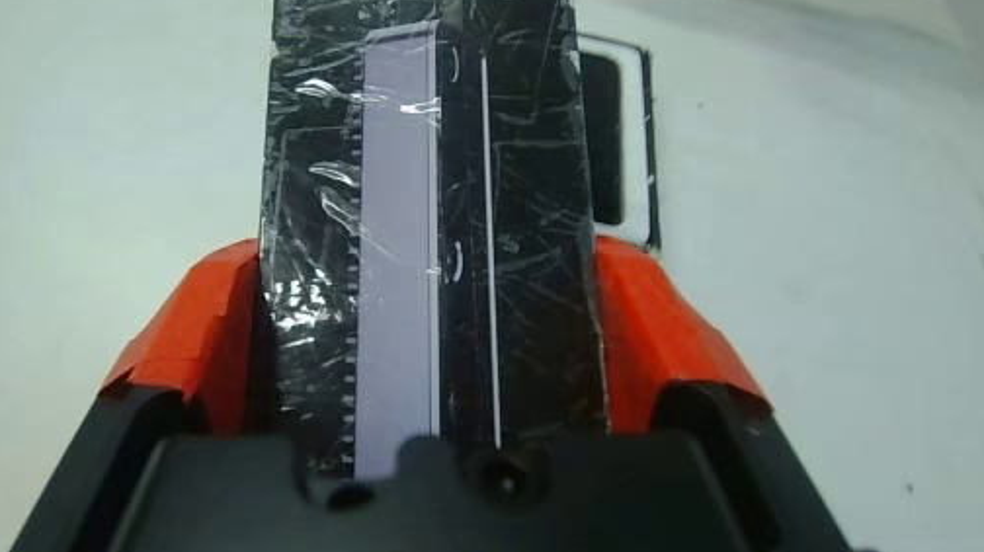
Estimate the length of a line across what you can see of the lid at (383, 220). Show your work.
True size ≈ 6.6 cm
Opposite edges: (261, 228), (592, 207)
Size in pixels = √((592 − 261)² + (228 − 207)²) = 332 px
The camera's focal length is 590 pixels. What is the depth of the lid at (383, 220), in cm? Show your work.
Depth = focal length × true size ÷ size in pixels = 590 × 6.6 ÷ 332 = 11.7 cm
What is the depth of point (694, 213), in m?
0.204
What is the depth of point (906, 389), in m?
0.169
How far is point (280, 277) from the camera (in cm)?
11.4
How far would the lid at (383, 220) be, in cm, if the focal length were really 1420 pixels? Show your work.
Depth = focal length × true size ÷ size in pixels = 1420 × 6.6 ÷ 332 = 28.2 cm
